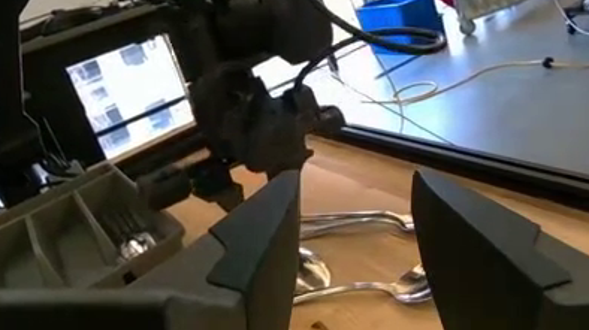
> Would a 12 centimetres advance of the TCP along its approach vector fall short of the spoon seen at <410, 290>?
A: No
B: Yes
B: Yes
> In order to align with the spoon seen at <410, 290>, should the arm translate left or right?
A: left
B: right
B: right
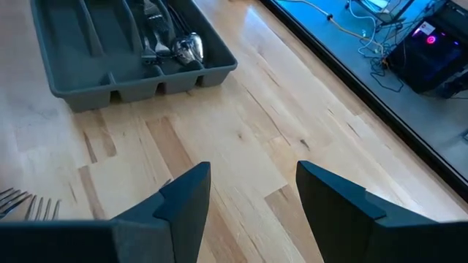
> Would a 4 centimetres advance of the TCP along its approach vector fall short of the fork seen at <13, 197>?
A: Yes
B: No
A: Yes
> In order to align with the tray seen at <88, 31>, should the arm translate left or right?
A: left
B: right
A: left
